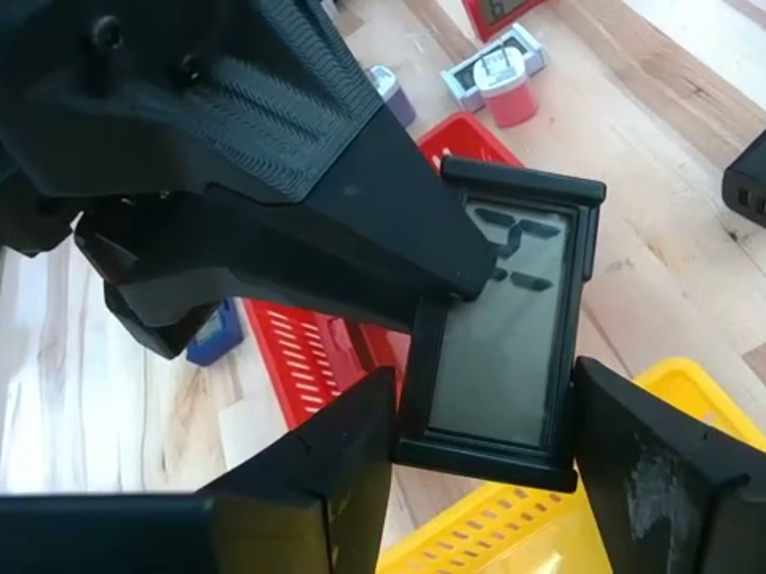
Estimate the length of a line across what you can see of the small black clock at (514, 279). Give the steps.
True size ≈ 6.0 cm
Edge pixels: (482, 477), (532, 171)
Apparent size = sqrt((532 - 482)^2 + (477 - 171)^2) = 310 px
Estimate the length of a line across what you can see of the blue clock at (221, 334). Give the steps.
True size ≈ 4.0 cm
Edge pixels: (197, 364), (237, 316)
Apparent size = sqrt((237 - 197)^2 + (364 - 316)^2) = 62 px
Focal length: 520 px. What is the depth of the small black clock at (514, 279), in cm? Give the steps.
Depth = focal length * true size / apparent size = 520 * 6.0 / 310 = 10.1 cm
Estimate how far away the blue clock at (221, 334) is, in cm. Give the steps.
Depth = focal length * true size / apparent size = 520 * 4.0 / 62 = 33.5 cm
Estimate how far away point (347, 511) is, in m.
0.068
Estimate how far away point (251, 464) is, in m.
0.064
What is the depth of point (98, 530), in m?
0.035
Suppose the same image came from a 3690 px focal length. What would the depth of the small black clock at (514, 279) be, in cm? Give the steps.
Depth = focal length * true size / apparent size = 3690 * 6.0 / 310 = 71.4 cm
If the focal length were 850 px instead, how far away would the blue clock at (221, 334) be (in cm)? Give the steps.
Depth = focal length * true size / apparent size = 850 * 4.0 / 62 = 54.8 cm
